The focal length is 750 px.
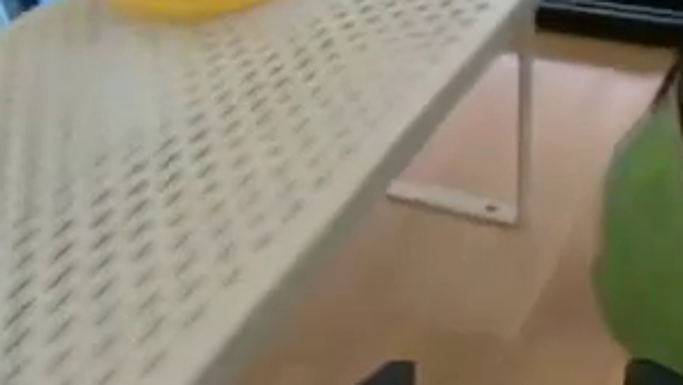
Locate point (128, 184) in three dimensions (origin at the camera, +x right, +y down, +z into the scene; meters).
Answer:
(-0.068, -0.002, 0.253)

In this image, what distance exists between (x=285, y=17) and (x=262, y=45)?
0.03 metres

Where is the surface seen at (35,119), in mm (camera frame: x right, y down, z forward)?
(-112, -26, 297)

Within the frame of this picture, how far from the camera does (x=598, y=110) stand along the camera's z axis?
0.50 m

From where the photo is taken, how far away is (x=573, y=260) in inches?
15.19

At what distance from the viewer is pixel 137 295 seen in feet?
0.68

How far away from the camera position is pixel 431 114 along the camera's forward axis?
0.27m

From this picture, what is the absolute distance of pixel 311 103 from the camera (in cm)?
27.8

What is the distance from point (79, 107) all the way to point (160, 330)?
0.436 ft

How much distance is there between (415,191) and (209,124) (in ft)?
0.66

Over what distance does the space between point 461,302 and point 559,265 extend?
5.7 centimetres

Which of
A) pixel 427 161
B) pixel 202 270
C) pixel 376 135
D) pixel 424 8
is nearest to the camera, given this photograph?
pixel 202 270

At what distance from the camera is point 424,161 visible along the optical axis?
479 mm

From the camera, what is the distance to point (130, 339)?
0.642 ft

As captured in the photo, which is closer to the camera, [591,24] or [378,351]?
[378,351]

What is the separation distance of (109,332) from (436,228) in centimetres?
25.3

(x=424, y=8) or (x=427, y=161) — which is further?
(x=427, y=161)

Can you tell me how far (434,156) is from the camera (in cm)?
48.3

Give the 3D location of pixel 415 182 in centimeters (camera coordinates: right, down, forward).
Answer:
(4.7, -0.6, 46.2)

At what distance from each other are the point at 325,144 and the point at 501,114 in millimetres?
283

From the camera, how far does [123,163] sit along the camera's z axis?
10.39 inches

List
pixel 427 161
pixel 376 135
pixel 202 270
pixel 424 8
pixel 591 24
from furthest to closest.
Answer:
pixel 591 24 → pixel 427 161 → pixel 424 8 → pixel 376 135 → pixel 202 270

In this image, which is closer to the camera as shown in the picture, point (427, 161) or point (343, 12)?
point (343, 12)
